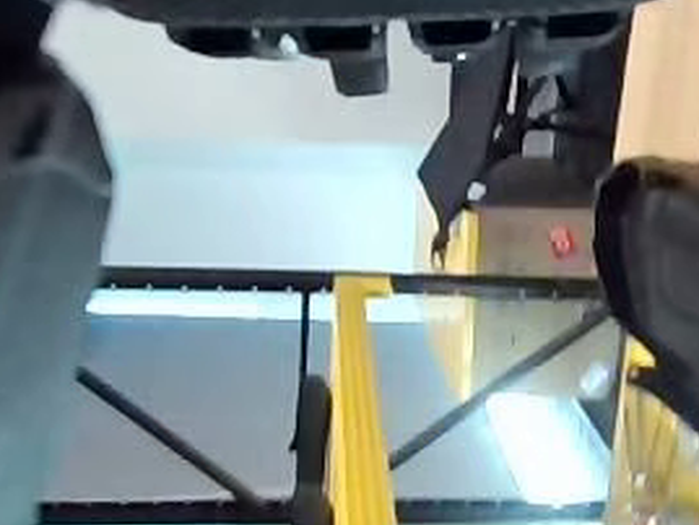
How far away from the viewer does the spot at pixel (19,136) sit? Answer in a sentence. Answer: It's about 6.0 cm away.
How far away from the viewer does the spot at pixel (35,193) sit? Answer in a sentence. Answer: It's about 6.4 cm away.
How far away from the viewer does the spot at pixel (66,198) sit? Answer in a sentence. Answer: It's about 6.9 cm away.
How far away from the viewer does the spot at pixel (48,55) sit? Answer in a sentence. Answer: It's about 6.3 cm away.
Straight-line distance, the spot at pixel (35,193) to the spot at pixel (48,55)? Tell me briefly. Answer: Approximately 1.2 cm.
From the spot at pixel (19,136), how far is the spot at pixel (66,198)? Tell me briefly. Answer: Roughly 1.0 cm.
